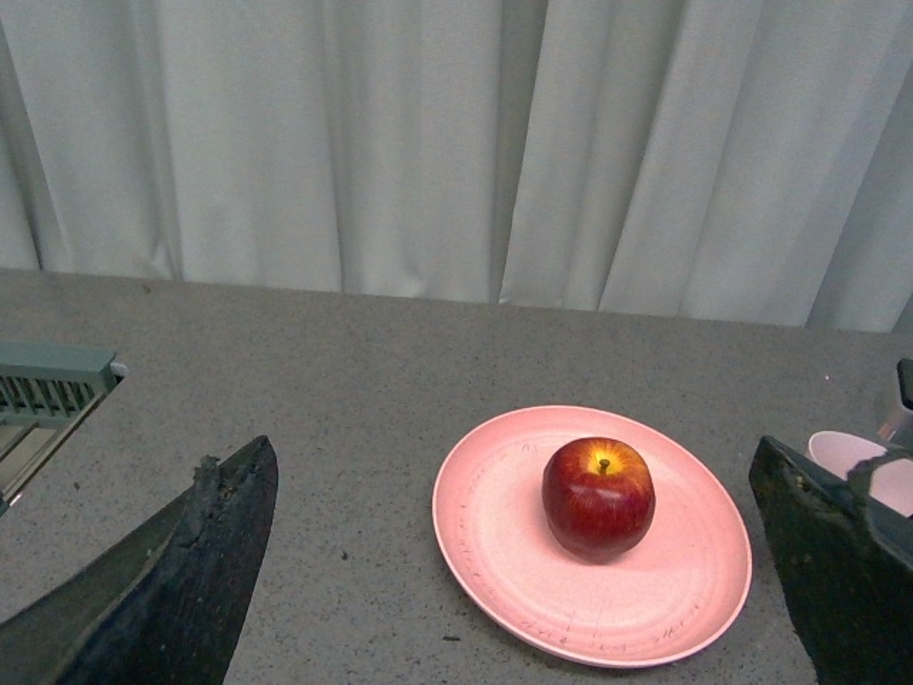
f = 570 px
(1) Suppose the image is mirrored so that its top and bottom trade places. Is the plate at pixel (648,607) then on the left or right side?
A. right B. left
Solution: A. right
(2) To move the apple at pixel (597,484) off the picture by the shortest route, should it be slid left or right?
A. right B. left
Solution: A. right
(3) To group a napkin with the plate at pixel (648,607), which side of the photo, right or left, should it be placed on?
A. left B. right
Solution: B. right
